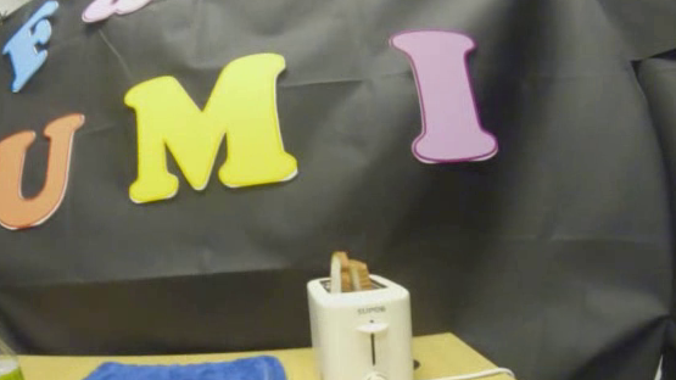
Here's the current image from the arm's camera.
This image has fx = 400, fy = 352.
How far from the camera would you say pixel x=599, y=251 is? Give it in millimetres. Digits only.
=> 605
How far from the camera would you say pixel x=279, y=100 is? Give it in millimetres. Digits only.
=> 719
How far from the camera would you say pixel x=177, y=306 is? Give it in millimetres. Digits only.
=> 674
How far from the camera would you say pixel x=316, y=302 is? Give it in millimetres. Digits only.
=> 493
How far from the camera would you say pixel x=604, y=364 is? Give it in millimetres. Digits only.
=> 569
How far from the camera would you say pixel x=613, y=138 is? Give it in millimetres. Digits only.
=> 628
